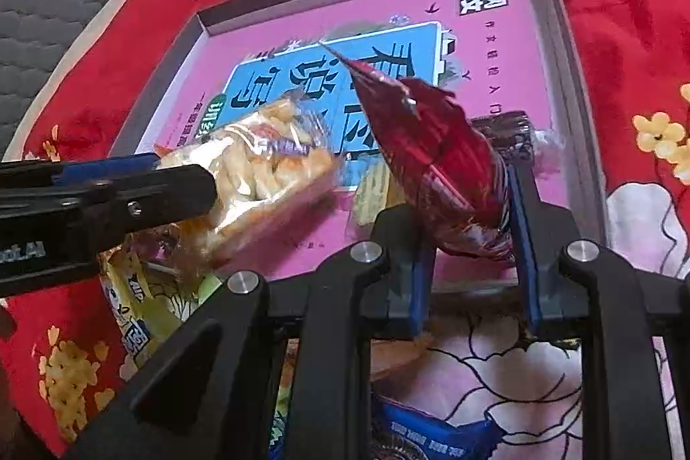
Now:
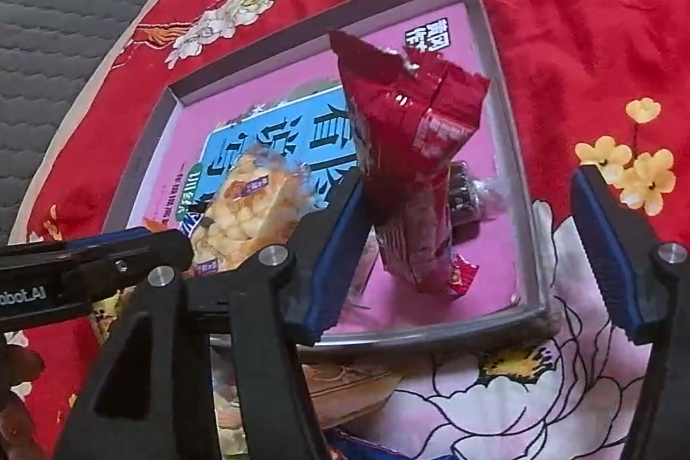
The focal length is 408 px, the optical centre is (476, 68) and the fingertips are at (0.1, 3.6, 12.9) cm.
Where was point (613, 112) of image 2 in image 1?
[667, 91]
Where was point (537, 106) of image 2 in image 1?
[594, 74]
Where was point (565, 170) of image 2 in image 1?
[619, 139]
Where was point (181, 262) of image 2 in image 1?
[203, 203]
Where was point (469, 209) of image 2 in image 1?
[528, 158]
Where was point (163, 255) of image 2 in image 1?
[183, 196]
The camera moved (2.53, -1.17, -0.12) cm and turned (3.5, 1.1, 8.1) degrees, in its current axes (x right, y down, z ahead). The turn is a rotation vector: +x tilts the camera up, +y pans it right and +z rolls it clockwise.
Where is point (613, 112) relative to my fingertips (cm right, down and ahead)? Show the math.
Same point in image 1: (667, 91)
Lens distortion: too large to triangulate
Depth by eye ≈ 18.1 cm
Right of the camera ≈ 6.4 cm
Down from the camera ≈ 2.0 cm
Offset = (right, down, depth) - fingertips = (6.4, 2.0, 18.1) - (0.1, 3.6, 12.9) = (6.3, -1.6, 5.2) cm
Would the fingertips close on that exact spot? no
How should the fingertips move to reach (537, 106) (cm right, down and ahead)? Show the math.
Same point in image 1: (594, 74)
Lens distortion: small
Corrected for the turn = (594, 74) rotated by (-3.5, -1.1, -8.1) degrees = (587, 83)
Parallax in x = 587 - 537 = 50 px
Pixels from centre = 587 - 476 = 111 px
Depth = (focal length · move right - pixels from centre · move ahead) / parallax = (408 · 2.53 - 111 · (-0.12)) / 50 = (1032.24 - (-13.32)) / 50 = 1045.56 / 50 = 20.9 cm
Right of the camera = (x - centre x) · depth / focal length = (537 - 476) · 20.9 / 408 = 3.1 cm
Down from the camera = (y - centre y) · depth / focal length = (106 - 68) · 20.9 / 408 = 1.9 cm
Offset = (right, down, depth) - fingertips = (3.1, 1.9, 20.9) - (0.1, 3.6, 12.9) = (3.0, -1.7, 8.0) cm
Would the fingertips close on that exact spot? no
